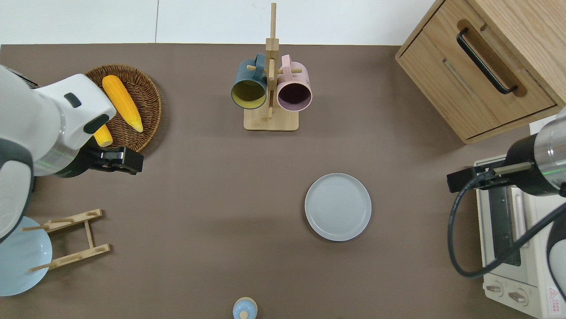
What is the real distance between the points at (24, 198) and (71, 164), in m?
0.111
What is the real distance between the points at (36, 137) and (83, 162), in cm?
10.3
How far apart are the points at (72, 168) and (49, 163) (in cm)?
5.4
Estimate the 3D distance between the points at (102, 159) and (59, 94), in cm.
11.2
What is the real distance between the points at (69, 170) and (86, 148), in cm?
3.5
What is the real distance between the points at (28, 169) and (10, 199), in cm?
3.0
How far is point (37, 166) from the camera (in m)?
0.334
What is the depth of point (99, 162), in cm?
44.3
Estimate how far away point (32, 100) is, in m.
0.287
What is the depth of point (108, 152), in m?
0.446
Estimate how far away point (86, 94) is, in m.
0.363
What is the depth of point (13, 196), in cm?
26.6
